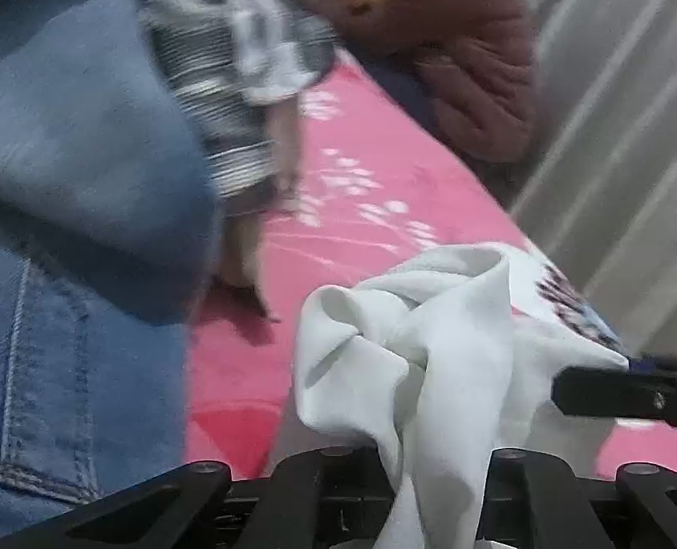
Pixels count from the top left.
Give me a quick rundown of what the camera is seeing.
A bunched-up white cloth is at the black gripper, above a pink surface with a white leafy print. Blue denim fills the left side, with a striped grey and white sleeve and part of a hand next to it. Something brownish and padded is at the top, and pale vertical folds or ridges run down the right.
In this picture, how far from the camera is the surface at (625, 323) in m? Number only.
1.188
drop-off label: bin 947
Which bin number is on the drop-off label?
The drop-off label says bin 947.
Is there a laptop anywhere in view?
No, no laptop visible.
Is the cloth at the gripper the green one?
No, the cloth at the gripper is white.
